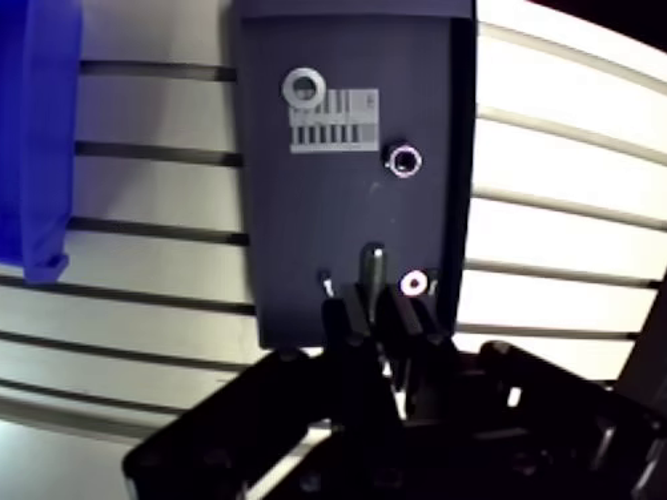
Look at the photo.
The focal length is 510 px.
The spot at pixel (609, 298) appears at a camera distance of 36.3 centimeters.
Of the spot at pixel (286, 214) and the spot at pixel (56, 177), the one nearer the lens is the spot at pixel (56, 177).
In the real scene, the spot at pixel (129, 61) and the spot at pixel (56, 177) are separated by 7.9 centimeters, point to point.
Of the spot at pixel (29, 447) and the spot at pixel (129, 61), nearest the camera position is the spot at pixel (129, 61).
